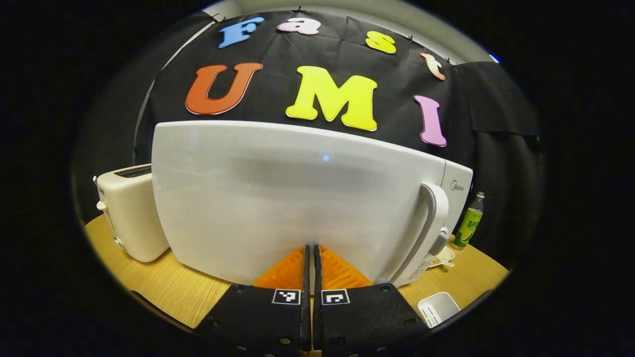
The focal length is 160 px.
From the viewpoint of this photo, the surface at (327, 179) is 4.7 inches away.
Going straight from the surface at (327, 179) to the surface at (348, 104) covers 20.0 inches.
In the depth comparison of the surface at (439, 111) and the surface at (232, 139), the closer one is the surface at (232, 139).
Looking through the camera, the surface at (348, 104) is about 19.8 inches away.
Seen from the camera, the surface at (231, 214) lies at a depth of 4.8 inches.
